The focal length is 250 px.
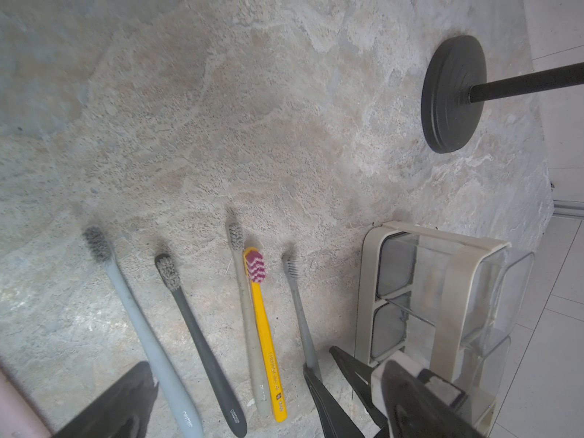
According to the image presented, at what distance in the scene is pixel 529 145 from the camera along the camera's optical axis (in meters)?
0.495

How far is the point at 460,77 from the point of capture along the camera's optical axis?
287 mm

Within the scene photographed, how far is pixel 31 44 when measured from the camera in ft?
0.336

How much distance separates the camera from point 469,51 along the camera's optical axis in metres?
0.289

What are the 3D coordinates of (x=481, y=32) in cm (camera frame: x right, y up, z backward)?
(22.3, 20.8, -32.7)

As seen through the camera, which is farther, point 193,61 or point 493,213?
point 493,213

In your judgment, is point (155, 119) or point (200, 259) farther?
point (200, 259)

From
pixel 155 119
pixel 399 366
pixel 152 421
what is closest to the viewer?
pixel 399 366

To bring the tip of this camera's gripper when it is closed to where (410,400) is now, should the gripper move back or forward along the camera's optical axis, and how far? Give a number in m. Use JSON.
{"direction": "back", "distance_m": 0.017}

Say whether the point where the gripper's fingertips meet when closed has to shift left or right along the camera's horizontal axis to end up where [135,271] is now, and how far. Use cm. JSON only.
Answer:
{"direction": "left", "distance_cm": 8.8}

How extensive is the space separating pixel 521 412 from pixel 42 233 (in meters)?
0.914

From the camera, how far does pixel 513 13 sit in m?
0.363

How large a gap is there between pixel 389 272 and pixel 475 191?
0.232m

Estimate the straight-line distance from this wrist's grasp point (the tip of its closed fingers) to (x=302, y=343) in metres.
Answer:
0.162

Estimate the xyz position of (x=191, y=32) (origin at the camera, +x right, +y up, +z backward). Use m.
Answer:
(-0.059, 0.101, -0.140)

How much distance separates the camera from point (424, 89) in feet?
0.912

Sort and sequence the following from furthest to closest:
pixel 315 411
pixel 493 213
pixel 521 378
pixel 521 378, pixel 493 213, pixel 315 411

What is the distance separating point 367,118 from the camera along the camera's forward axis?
0.239 m

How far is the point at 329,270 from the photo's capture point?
0.245m

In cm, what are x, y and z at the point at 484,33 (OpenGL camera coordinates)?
(23.0, 21.0, -33.1)

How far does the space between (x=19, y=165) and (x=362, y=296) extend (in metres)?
0.288

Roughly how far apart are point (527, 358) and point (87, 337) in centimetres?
88.6

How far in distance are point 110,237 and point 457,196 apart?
41.6 centimetres

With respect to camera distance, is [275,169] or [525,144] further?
[525,144]

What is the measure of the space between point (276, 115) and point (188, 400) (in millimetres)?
211

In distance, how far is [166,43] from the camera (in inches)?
5.28

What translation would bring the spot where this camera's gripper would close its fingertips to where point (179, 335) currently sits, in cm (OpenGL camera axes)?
(-7.2, -2.4, -7.2)
